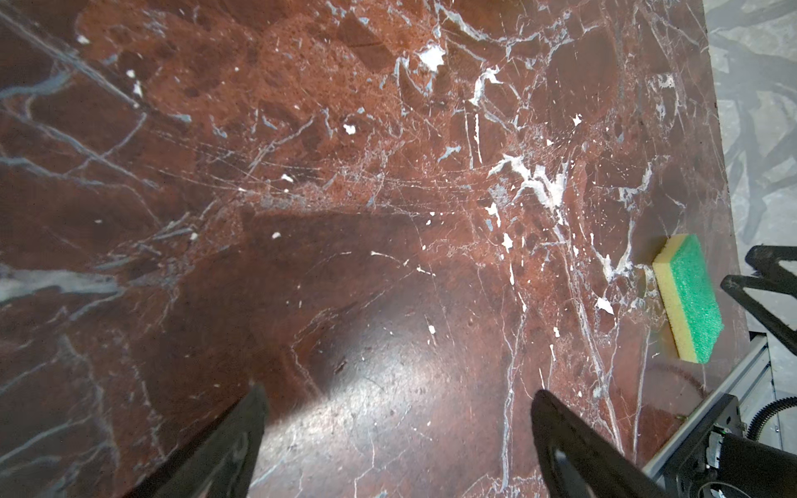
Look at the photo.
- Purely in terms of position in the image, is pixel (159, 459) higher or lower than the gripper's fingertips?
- lower
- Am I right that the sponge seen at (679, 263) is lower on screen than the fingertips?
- no
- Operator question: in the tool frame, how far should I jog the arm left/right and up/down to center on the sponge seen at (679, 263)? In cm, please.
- 29.4 centimetres right, then 5.6 centimetres down
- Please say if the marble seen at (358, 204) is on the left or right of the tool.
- left
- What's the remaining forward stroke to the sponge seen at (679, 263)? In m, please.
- 0.188 metres
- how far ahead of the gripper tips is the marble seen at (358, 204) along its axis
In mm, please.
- 79 millimetres
